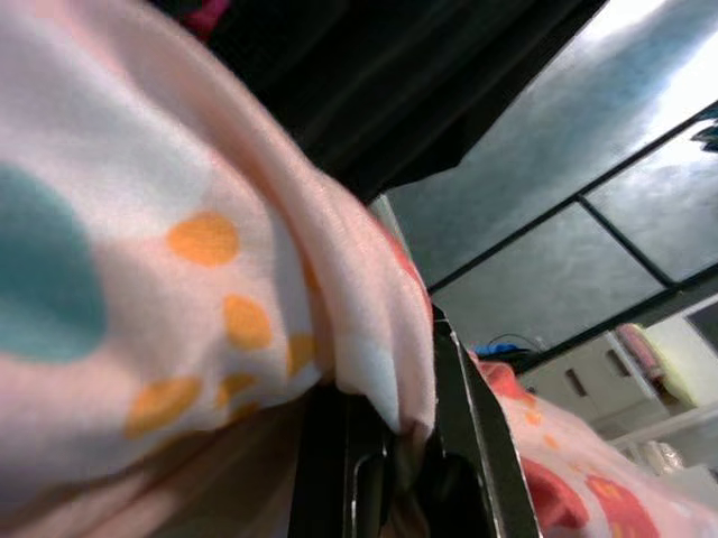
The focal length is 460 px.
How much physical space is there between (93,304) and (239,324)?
0.017 meters

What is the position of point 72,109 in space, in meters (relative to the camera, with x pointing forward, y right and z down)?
(0.054, -0.034, -0.019)

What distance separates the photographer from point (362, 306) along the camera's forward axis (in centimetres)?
6.5

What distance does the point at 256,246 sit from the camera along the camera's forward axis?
0.205ft

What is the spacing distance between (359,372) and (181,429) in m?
0.026

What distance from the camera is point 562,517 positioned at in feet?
0.302

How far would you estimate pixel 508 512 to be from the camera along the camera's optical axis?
2.44 inches

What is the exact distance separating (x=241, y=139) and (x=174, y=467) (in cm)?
5.5

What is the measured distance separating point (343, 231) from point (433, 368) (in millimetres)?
26

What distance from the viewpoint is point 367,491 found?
6.5 centimetres

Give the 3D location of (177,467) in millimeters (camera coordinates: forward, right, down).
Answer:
(76, -31, 33)

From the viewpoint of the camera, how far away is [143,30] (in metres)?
0.058

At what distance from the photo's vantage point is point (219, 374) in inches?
2.40

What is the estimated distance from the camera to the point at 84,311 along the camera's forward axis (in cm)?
5.5

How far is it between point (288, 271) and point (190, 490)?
0.043m

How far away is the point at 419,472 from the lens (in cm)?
7.1

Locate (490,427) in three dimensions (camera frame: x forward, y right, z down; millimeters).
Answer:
(72, 20, 25)

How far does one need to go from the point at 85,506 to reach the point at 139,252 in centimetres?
4.0
